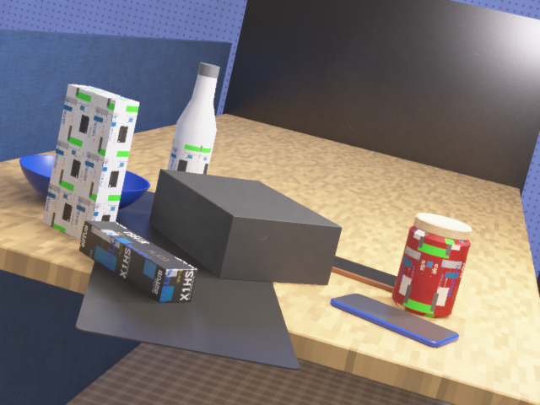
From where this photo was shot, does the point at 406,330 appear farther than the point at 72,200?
No

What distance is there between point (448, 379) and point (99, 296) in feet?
1.255

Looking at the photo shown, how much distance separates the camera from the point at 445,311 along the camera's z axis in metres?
1.279

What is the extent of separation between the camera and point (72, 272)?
45.10 inches

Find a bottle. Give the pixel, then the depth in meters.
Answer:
(197, 126), 1.465 meters

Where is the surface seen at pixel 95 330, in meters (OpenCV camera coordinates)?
(-0.167, 0.123, 0.959)

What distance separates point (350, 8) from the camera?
2824 millimetres

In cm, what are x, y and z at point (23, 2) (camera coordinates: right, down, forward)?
(-110.7, -89.9, 447.8)

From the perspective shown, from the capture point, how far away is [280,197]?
1.400 m

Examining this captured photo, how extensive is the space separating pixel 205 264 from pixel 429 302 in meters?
0.288

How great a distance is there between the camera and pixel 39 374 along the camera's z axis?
211.1 cm

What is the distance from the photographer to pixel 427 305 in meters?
1.269

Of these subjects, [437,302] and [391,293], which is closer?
[437,302]

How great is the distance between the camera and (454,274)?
1.268 m

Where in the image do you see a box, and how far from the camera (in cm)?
(244,229), 122.3 cm

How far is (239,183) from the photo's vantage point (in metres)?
1.429

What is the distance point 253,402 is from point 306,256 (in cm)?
139.1

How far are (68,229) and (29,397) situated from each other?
3.085ft
